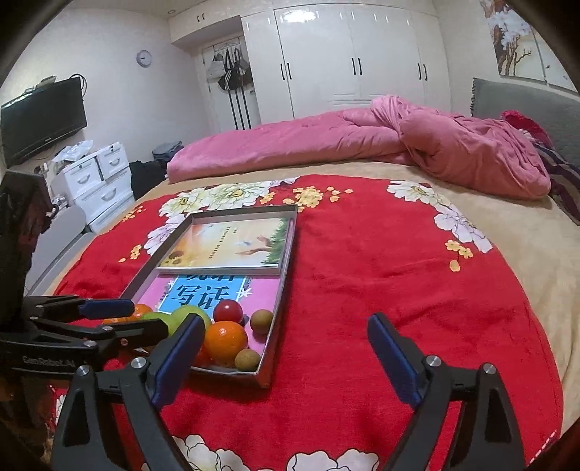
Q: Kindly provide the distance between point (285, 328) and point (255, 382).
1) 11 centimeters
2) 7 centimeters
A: 2)
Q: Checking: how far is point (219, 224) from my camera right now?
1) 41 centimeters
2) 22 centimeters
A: 1)
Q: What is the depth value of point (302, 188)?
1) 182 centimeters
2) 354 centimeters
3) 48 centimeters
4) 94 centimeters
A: 3)
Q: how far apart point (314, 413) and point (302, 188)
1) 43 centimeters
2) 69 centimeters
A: 1)
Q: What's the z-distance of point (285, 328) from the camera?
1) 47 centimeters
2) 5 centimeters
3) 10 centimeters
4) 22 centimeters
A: 4)
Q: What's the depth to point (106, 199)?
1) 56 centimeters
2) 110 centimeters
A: 2)
